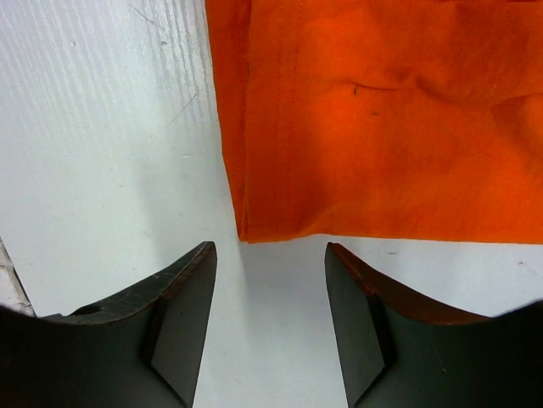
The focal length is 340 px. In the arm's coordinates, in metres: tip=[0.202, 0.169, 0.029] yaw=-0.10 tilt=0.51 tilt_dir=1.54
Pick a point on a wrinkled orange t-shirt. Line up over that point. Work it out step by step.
Wrinkled orange t-shirt: at (377, 118)
Spot straight below the gripper: (270, 233)
Gap right in the picture ≈ 0.049 m
Gap up in the picture ≈ 0.054 m
Picture right, in the arm's axes = (cos(yaw), sin(yaw)) = (cos(-0.10), sin(-0.10)) = (0.995, -0.100)
Picture up, in the arm's axes = (-sin(yaw), cos(yaw)) = (0.100, 0.995)
Move = gap right * picture right + gap up * picture up = 0.049 * (0.995, -0.100) + 0.054 * (0.100, 0.995) = (0.054, 0.049) m
Target = tip + move = (0.202, 0.169) + (0.054, 0.049) = (0.256, 0.218) m
Distance to move = sqrt(0.054^2 + 0.049^2) = 0.073 m
Lined up before the move (within 0.02 m)? 0.073 >= 0.02, so no
